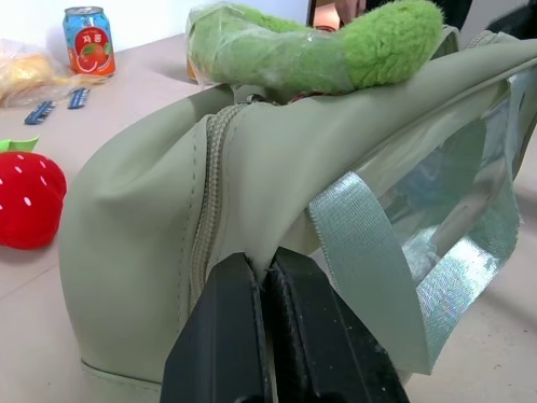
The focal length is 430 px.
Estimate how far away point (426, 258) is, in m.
0.17
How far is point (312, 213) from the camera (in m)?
0.10
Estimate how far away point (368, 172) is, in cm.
11.8
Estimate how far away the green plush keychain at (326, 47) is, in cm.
13.3
